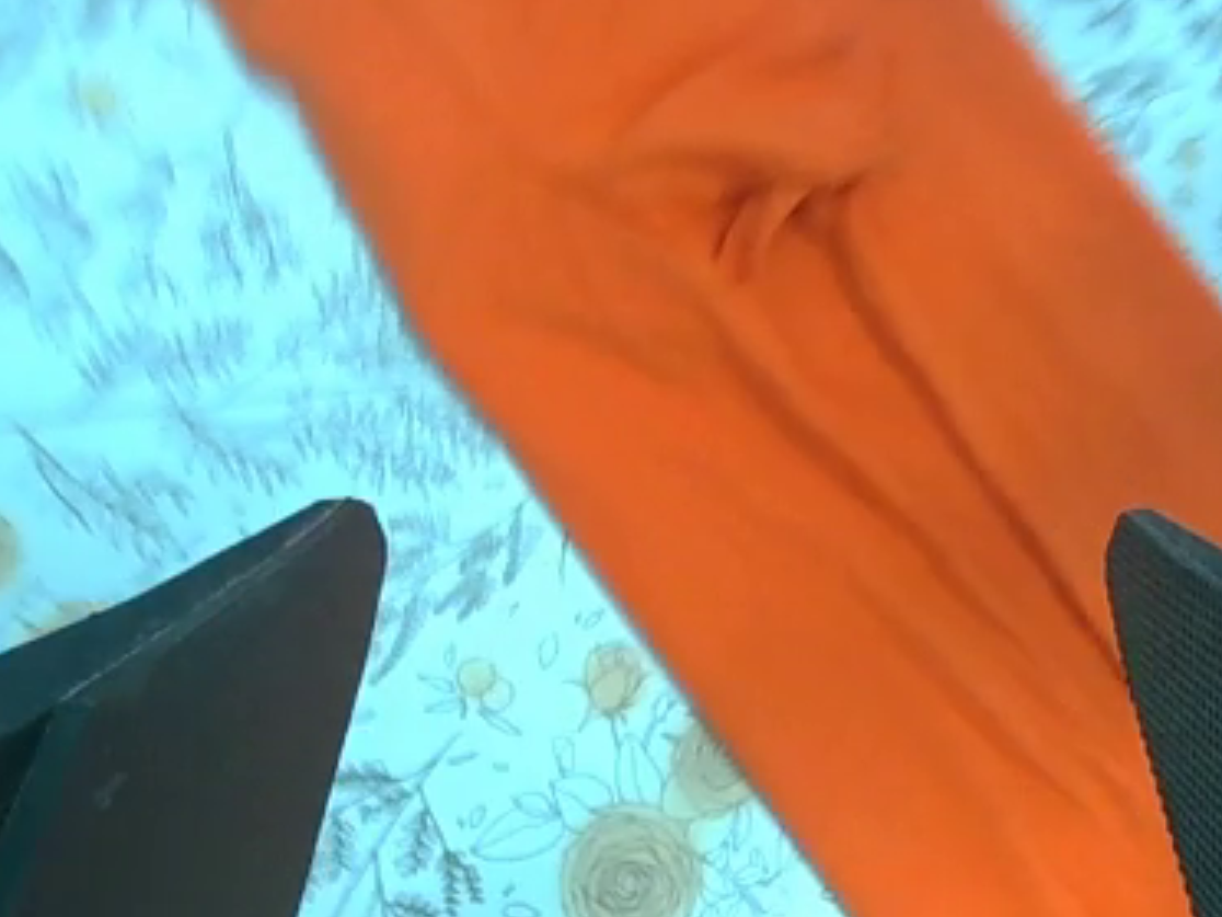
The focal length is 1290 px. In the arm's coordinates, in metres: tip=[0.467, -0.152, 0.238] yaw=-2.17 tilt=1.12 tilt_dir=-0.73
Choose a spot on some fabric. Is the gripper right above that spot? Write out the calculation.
Fabric: pixel (701, 159)
Going straight down, the gripper lands at: (531, 614)
Offset right in the image ≈ 0.042 m
Offset up in the image ≈ 0.133 m
Image right, in the arm's axes = (cos(yaw), sin(yaw)) = (cos(-2.17), sin(-2.17)) = (-0.564, -0.826)
Image up, in the arm's axes = (-sin(yaw), cos(yaw)) = (0.826, -0.564)
Move = offset right × image right + offset up × image up = 0.042 × (-0.564, -0.826) + 0.133 × (0.826, -0.564) = (0.086, -0.110) m
Target = tip + move = (0.467, -0.152) + (0.086, -0.110) = (0.553, -0.262) m
Distance to move = √(0.086² + (-0.110)²) = 0.140 m
Lined up (within 0.02 m)? 0.140 ≥ 0.02, so no
